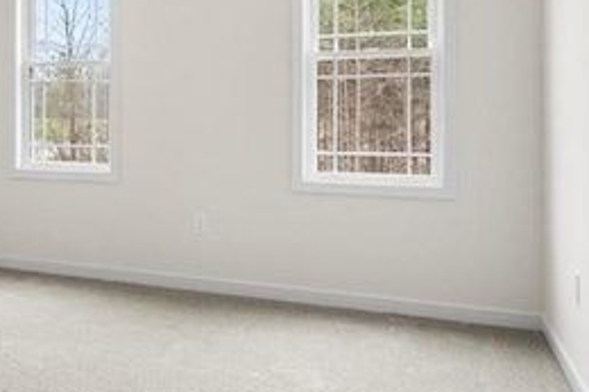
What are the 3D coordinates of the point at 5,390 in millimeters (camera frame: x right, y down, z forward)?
(-1178, 803, 2844)

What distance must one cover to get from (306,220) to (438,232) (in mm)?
708

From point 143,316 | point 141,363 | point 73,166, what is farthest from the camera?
point 73,166

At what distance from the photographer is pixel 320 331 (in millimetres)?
3901

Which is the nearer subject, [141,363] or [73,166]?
[141,363]

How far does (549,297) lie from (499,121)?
0.91m

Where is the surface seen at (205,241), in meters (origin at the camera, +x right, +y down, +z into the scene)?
(-0.57, 0.28, 4.51)

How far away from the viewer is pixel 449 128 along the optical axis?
4.12m

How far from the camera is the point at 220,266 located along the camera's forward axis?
4510mm

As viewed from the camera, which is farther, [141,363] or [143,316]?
[143,316]

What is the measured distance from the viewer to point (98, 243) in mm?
4683

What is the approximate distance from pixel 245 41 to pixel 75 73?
4.26 feet

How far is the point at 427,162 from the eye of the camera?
14.1ft

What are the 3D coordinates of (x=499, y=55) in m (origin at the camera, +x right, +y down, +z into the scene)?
(1.04, -0.75, 4.03)

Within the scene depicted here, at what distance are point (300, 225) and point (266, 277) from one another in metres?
0.39

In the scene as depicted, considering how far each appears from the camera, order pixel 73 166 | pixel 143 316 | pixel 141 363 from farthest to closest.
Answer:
pixel 73 166
pixel 143 316
pixel 141 363

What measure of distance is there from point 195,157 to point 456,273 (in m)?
1.60

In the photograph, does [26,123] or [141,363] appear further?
[26,123]

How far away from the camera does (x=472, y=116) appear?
410 centimetres

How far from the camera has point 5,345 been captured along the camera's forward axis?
3.34 meters

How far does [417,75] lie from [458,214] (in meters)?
0.79

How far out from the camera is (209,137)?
443cm

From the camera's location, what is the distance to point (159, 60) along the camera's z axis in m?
4.44
